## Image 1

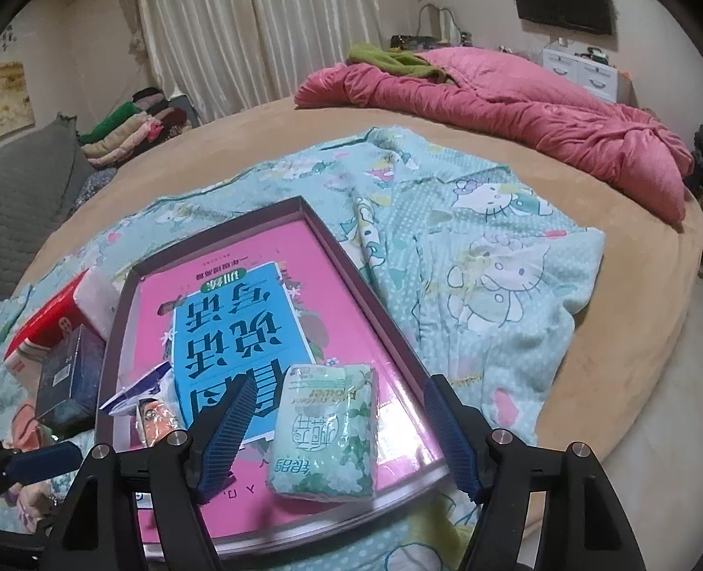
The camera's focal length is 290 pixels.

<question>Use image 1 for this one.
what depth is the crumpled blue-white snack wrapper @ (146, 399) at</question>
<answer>The depth is 144 mm.</answer>
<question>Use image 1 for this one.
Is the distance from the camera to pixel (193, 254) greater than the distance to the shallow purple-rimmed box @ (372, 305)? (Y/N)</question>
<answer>Y</answer>
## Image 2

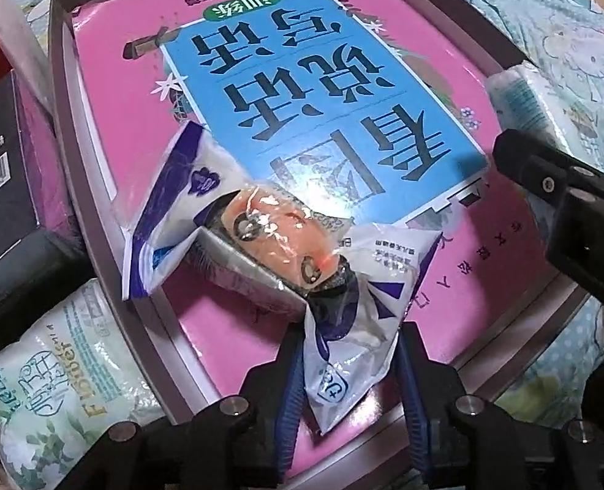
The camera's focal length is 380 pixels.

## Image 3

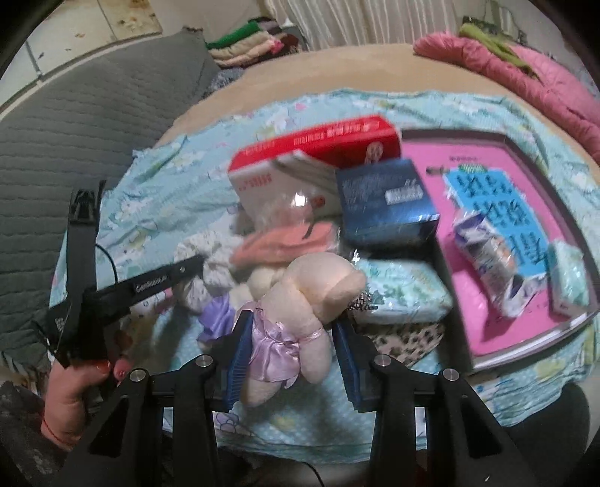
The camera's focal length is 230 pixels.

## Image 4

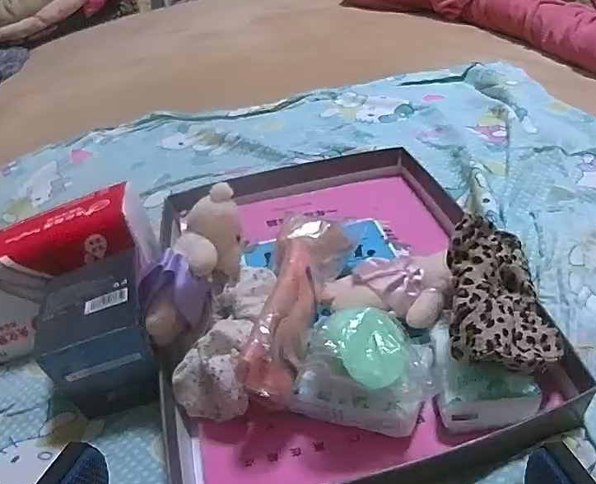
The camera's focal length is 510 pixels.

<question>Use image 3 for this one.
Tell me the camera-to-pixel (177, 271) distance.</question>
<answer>The depth is 169 mm.</answer>
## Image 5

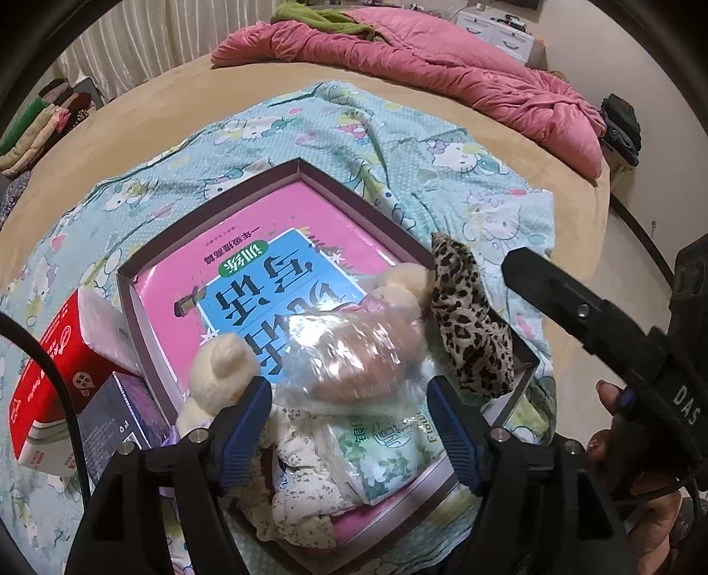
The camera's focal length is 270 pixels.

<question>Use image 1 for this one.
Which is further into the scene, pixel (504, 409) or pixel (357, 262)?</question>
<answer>Farther: pixel (357, 262)</answer>
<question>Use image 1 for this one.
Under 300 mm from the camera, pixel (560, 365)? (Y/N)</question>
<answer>Y</answer>
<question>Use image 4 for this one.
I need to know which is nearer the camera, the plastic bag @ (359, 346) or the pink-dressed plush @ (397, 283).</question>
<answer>Going with the plastic bag.</answer>
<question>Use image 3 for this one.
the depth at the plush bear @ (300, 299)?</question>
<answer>Around 107 mm.</answer>
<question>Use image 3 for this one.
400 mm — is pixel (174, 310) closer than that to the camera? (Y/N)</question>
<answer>Y</answer>
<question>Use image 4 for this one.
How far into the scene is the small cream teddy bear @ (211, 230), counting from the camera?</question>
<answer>The camera is 302 mm from the small cream teddy bear @ (211, 230).</answer>
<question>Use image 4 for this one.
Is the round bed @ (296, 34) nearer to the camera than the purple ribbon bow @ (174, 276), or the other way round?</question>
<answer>The purple ribbon bow is closer to the camera.</answer>
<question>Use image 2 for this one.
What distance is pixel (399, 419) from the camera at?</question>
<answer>The camera is 121 mm from pixel (399, 419).</answer>
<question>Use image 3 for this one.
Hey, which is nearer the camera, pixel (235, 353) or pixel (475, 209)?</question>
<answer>Pixel (235, 353), by the look of it.</answer>
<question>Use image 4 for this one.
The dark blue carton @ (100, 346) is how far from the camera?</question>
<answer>Around 275 mm.</answer>
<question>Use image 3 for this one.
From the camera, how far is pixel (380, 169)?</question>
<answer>The camera is 181 mm from pixel (380, 169).</answer>
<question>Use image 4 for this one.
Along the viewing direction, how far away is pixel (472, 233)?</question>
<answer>About 268 mm.</answer>
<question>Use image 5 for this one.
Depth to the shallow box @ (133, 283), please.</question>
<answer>The shallow box @ (133, 283) sits about 193 mm away.</answer>
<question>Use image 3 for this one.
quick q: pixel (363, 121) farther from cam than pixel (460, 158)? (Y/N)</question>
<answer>N</answer>
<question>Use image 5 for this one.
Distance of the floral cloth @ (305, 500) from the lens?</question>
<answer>104 mm or so.</answer>
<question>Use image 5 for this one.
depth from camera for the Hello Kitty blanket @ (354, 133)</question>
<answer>The camera is 335 mm from the Hello Kitty blanket @ (354, 133).</answer>
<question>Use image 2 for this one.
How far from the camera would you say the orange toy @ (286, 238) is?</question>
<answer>Estimated at 109 mm.</answer>
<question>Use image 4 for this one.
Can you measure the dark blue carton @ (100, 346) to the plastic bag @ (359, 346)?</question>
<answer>Close to 150 mm.</answer>
